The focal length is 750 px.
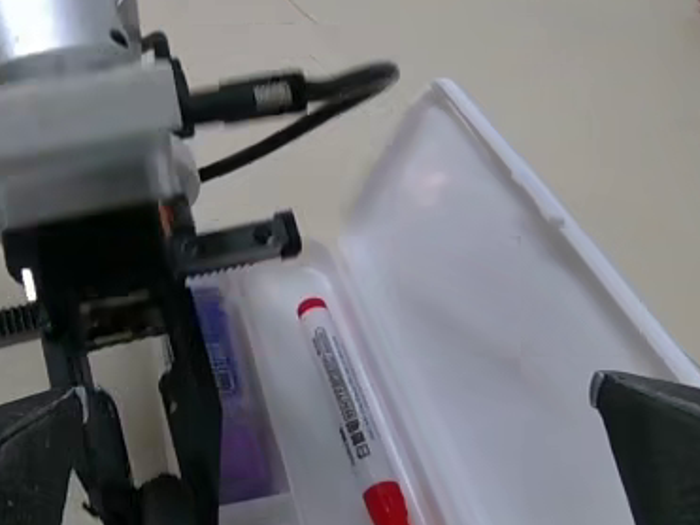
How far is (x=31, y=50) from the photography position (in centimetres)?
19.1

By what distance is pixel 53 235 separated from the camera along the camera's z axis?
183 mm

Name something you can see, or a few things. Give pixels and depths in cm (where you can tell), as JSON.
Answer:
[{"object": "purple highlighter", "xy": [225, 369]}, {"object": "red marker", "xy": [348, 420], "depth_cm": 28.4}]

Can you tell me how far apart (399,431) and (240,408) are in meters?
0.06

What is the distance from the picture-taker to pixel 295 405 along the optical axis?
29.1cm

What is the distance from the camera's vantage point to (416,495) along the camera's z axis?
26.2 centimetres

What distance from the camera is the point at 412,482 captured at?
0.873ft

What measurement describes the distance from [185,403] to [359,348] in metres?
0.13

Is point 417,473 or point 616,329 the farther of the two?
point 417,473

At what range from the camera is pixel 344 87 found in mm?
224

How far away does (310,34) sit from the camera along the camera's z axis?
56.9cm

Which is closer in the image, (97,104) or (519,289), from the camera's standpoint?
(97,104)

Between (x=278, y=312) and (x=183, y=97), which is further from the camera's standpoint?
(x=278, y=312)

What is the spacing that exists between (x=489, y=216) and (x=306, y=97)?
92 millimetres

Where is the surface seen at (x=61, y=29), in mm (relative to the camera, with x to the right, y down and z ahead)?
(-76, -62, 195)

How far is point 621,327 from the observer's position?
0.684 ft

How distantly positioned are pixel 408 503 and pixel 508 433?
45 mm

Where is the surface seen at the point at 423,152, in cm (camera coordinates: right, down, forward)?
(2.9, -4.4, 31.2)
